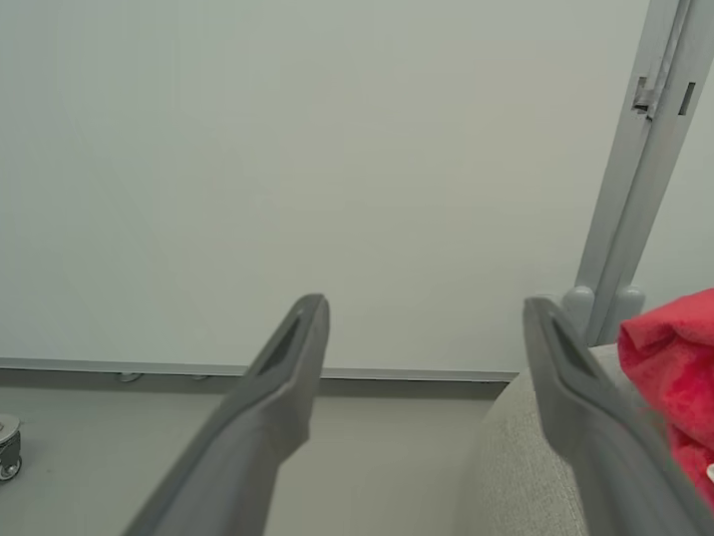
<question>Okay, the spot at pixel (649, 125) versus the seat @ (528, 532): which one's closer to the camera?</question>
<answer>Should be the seat @ (528, 532).</answer>
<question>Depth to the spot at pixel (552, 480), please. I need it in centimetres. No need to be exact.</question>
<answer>Looks like 29 cm.</answer>
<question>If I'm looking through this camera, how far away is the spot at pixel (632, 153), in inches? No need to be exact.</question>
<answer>Somewhere near 21 in.</answer>
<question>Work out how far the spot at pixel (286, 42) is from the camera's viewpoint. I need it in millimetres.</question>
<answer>504 mm or so.</answer>
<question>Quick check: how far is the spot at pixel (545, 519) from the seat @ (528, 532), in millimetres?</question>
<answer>It comes to 15 mm.</answer>
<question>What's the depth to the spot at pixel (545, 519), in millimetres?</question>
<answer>Around 280 mm.</answer>
